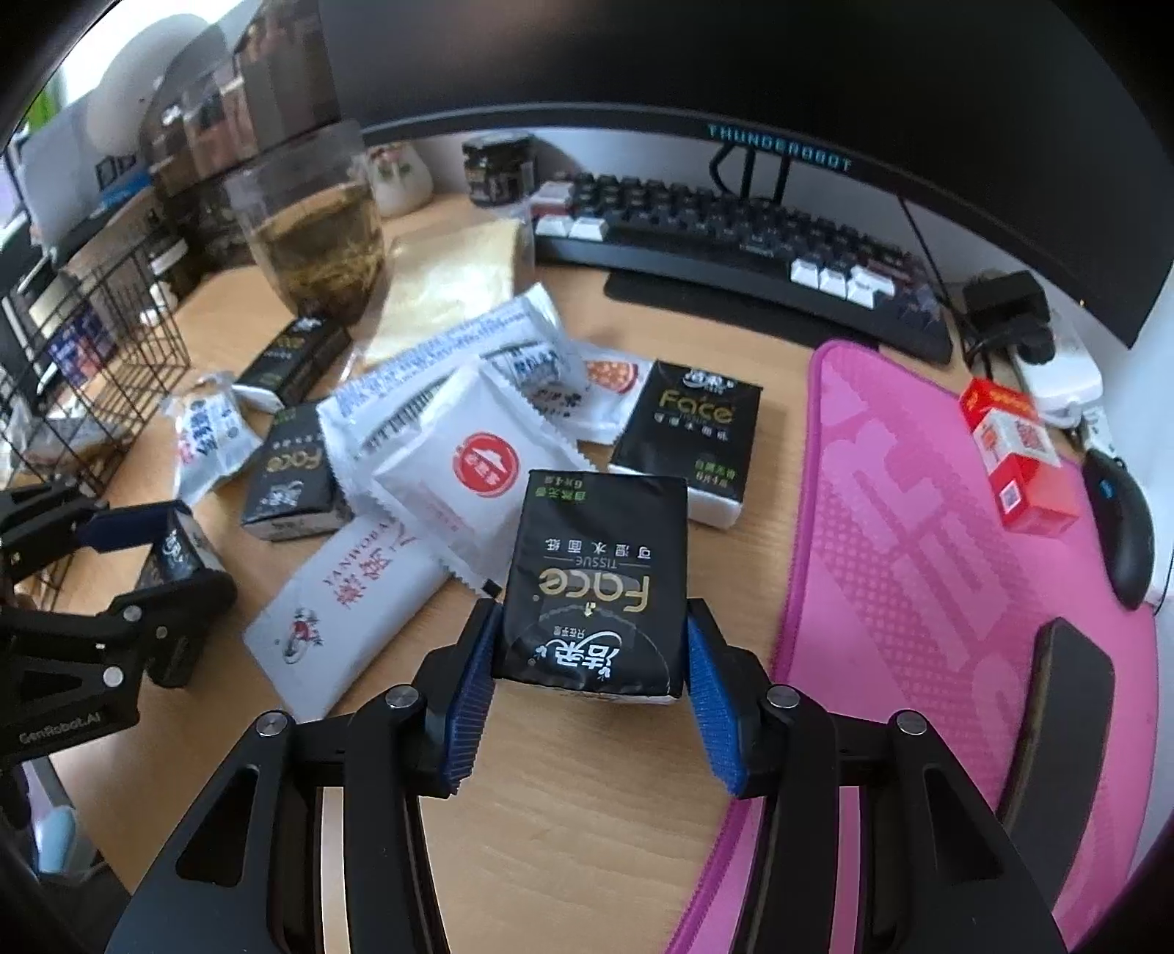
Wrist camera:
Input: With the gripper opened to 2 cm, will the black tissue pack @ column 596, row 571 fit between the fingers?
Output: No
Input: What depth does the camera see the black tissue pack @ column 596, row 571 at? No need to be exact.
Output: 11 cm
